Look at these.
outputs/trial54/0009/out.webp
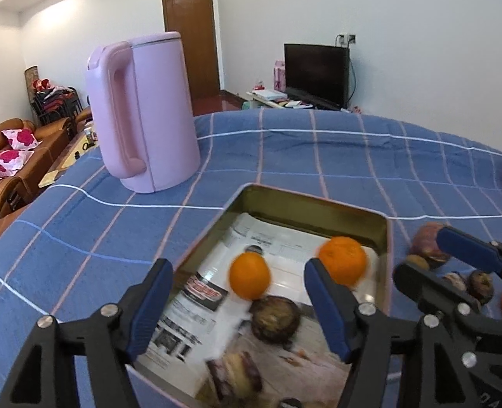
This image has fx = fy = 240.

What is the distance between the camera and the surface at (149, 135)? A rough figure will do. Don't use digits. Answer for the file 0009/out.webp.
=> Twenty-seven centimetres
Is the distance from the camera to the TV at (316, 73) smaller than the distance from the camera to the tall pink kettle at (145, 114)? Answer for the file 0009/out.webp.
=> No
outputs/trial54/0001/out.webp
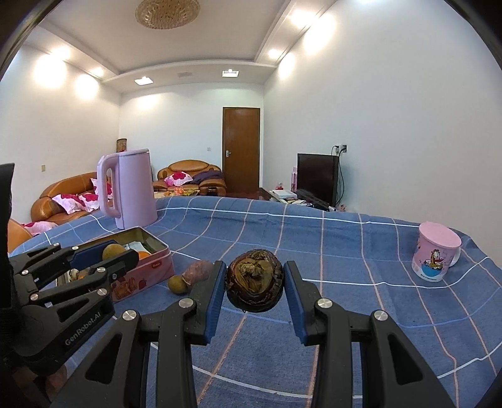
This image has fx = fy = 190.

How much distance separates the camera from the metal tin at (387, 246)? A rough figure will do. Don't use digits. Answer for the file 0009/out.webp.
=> Seventeen centimetres
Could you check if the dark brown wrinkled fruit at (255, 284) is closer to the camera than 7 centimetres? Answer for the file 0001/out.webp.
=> No
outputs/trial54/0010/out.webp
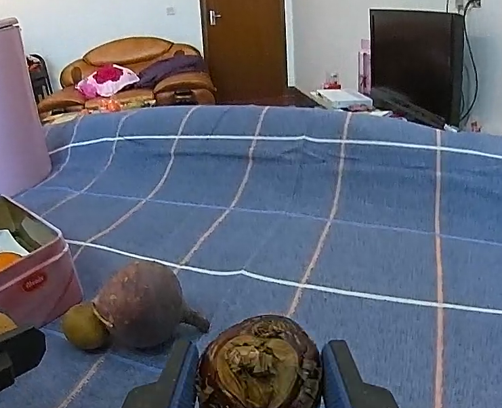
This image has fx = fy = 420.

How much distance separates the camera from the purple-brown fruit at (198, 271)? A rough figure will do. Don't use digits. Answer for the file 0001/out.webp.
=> Twenty-three centimetres
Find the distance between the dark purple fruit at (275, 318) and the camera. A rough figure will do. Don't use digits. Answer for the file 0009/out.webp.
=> Fifteen centimetres
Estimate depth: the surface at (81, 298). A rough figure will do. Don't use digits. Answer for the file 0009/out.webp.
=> Seventeen centimetres
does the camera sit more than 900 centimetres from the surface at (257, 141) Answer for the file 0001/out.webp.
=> No
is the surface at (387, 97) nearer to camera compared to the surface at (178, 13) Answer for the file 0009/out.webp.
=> Yes
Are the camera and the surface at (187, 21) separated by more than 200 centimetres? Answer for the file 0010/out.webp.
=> Yes
